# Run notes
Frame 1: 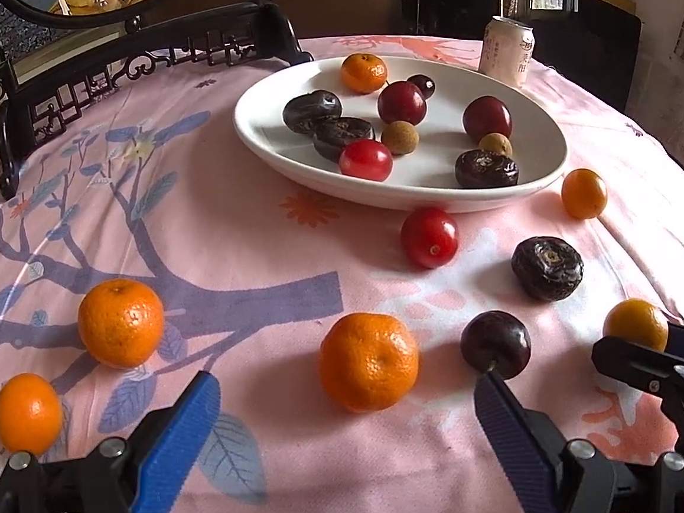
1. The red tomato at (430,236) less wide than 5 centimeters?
Yes.
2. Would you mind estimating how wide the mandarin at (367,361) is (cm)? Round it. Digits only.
4
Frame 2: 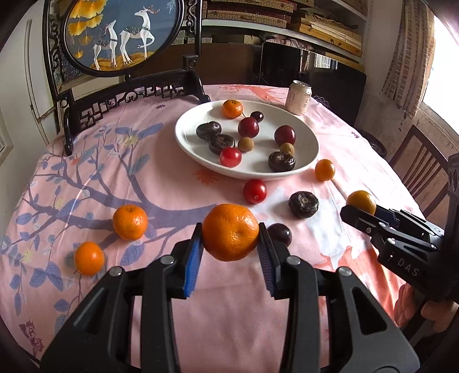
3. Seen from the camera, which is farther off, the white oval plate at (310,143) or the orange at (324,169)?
white oval plate
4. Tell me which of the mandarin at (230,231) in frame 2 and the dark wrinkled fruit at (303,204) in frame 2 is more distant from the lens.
dark wrinkled fruit
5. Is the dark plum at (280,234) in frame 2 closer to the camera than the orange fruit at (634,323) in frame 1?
No.
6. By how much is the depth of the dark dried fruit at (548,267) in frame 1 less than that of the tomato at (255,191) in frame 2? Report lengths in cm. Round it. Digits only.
5
